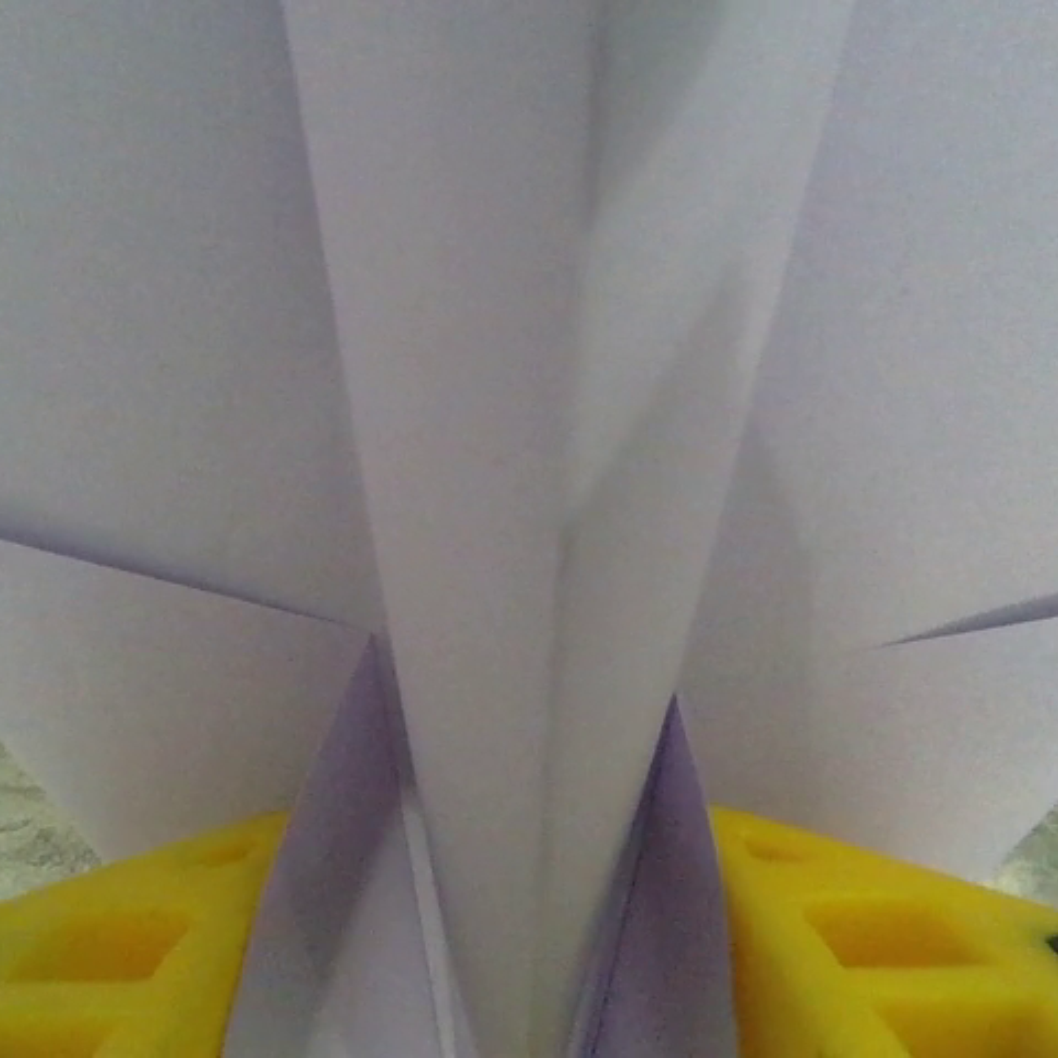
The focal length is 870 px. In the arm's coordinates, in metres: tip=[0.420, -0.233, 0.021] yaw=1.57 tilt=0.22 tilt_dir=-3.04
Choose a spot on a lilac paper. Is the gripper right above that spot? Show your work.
Lilac paper: at (671, 986)
Going straight down, the gripper lands at: (494, 855)
Error right in the image ≈ 0.016 m
Error up in the image ≈ -0.002 m
Image right, in the arm's axes = (cos(yaw), sin(yaw)) = (cos(1.57), sin(1.57)) = (0.001, 1.000)
Image up, in the arm's axes = (-sin(yaw), cos(yaw)) = (-1.000, 0.001)
Move = error right × image right + error up × image up = 0.016 × (0.001, 1.000) + (-0.002) × (-1.000, 0.001) = (0.002, 0.016) m
Goal = tip + move = (0.420, -0.233) + (0.002, 0.016) = (0.422, -0.217) m
Distance to move = √(0.002² + 0.016²) = 0.016 m
Lined up (within 0.02 m)? 0.016 < 0.02, so yes
